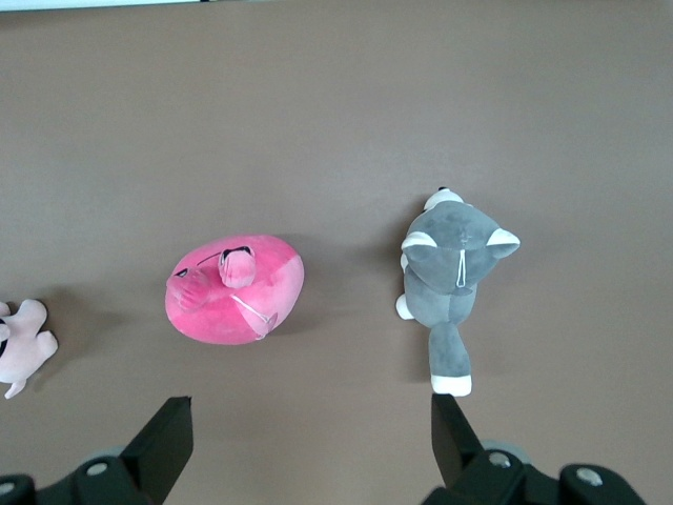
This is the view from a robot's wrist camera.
> Would a 10 centimetres advance of the TCP along its approach vector fall short of the pink toy at pixel (235, 288)? Write 1 for yes and 0 for no.
1
> Looking down from my wrist, is the pink toy at pixel (235, 288) off to my left? Write 1 for yes and 0 for no.
1
